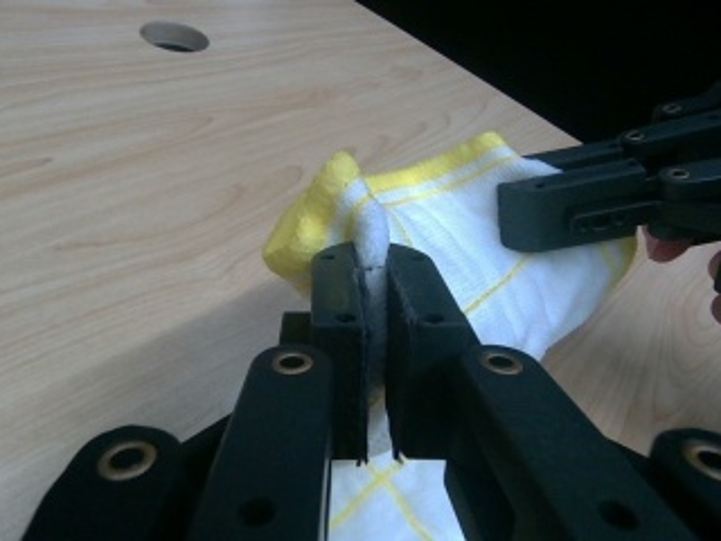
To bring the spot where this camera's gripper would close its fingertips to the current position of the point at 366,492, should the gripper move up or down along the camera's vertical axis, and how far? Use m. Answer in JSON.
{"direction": "down", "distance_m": 0.064}

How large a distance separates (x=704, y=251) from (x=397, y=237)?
0.34 metres

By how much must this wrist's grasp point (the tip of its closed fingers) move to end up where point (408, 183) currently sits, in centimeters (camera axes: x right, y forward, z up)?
(1.2, 2.5, 3.1)

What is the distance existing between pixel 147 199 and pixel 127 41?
16.9 centimetres

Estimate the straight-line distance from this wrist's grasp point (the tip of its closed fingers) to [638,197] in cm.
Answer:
9.1

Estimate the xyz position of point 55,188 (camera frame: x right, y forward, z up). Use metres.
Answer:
(-0.142, 0.215, 0.038)

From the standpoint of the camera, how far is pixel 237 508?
0.05 metres

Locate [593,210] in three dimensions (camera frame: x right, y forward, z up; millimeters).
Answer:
(67, 146, 17)

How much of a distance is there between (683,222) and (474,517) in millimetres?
118

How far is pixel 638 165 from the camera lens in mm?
147

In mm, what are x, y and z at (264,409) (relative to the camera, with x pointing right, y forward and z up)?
(-12, 62, -18)

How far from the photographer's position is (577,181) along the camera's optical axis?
0.478 ft

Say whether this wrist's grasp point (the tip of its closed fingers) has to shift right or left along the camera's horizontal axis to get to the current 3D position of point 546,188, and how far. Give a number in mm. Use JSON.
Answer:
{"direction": "right", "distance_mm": 52}

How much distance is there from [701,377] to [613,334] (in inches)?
1.89

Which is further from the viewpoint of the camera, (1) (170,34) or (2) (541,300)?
(1) (170,34)

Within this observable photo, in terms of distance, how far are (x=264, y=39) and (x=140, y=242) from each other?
0.841 ft

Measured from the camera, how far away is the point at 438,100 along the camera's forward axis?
0.41m

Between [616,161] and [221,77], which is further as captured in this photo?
[221,77]

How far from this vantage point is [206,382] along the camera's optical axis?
0.17 meters

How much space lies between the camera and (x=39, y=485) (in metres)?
0.14

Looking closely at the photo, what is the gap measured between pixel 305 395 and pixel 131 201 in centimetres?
19.6

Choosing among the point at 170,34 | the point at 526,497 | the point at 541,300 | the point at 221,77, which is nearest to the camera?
the point at 526,497

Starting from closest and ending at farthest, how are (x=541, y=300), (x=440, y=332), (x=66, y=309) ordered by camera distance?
(x=440, y=332)
(x=541, y=300)
(x=66, y=309)

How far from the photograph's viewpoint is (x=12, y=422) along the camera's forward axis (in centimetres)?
14.4

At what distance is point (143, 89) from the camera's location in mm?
292

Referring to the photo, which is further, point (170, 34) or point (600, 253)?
point (170, 34)

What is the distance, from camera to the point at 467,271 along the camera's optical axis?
129mm
